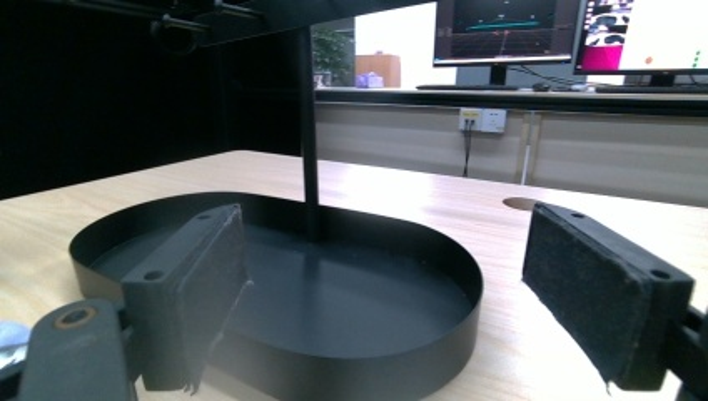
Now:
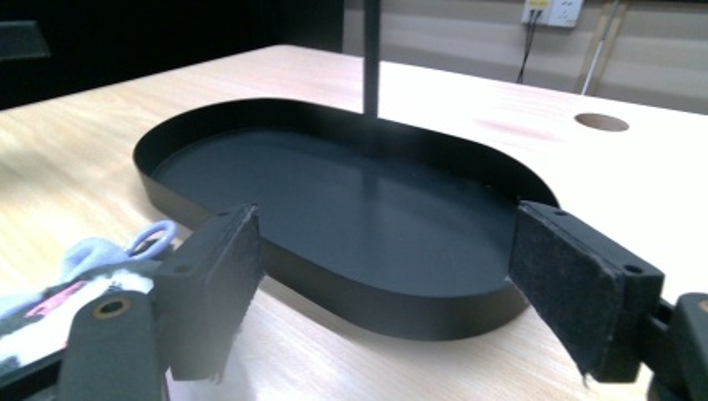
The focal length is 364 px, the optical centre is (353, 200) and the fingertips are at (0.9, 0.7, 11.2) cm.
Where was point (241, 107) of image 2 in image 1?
[188, 201]
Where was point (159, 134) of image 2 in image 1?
[100, 228]
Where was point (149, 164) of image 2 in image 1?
[87, 256]
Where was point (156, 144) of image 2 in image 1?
[96, 237]
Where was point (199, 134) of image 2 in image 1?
[144, 228]
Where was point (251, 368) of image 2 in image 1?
out of view
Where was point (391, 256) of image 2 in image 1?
[330, 332]
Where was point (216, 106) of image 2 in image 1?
[163, 199]
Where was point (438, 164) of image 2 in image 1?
[377, 245]
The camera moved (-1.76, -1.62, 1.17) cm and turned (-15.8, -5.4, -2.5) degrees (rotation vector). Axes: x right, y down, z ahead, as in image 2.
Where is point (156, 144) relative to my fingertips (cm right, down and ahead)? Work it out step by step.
Match in image 1: (96, 237)
Lens distortion: small
With the camera's turn undone = (96, 237) rotated by (15.8, 5.4, 2.5) degrees = (142, 126)
Disparity in y = 126 − 144 = -18 px
Pixels from centre = 126 − 200 = -74 px
Depth = (focal length × move down − pixels from centre × move ahead) / disparity = (364 × (-1.62) − (-74) × 1.17) / (-18) = (-589.68 − (-86.58)) / (-18) = -503.1 / (-18) = 28.0 cm
Right of the camera = (x − centre x) × depth / focal length = (156 − 353) × 28.0 / 364 = -15.2 cm
Down from the camera = (y − centre y) × depth / focal length = (144 − 200) × 28.0 / 364 = -4.3 cm
Offset = (right, down, depth) − fingertips = (-15.2, -4.3, 28.0) − (0.9, 0.7, 11.2) = (-16.1, -5.0, 16.8) cm
Between the fingers? no
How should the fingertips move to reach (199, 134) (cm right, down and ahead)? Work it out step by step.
Match in image 1: (144, 228)
Lens distortion: small
With the camera's turn undone = (144, 228) rotated by (15.8, 5.4, 2.5) degrees = (185, 119)
Disparity in y = 119 − 134 = -15 px
Pixels from centre = 119 − 200 = -81 px
Depth = (focal length × move down − pixels from centre × move ahead) / disparity = (364 × (-1.62) − (-81) × 1.17) / (-15) = (-589.68 − (-94.77)) / (-15) = -494.91 / (-15) = 33.0 cm
Right of the camera = (x − centre x) × depth / focal length = (199 − 353) × 33.0 / 364 = -14.0 cm
Down from the camera = (y − centre y) × depth / focal length = (134 − 200) × 33.0 / 364 = -6.0 cm
Offset = (right, down, depth) − fingertips = (-14.0, -6.0, 33.0) − (0.9, 0.7, 11.2) = (-14.9, -6.7, 21.8) cm
Between the fingers? no
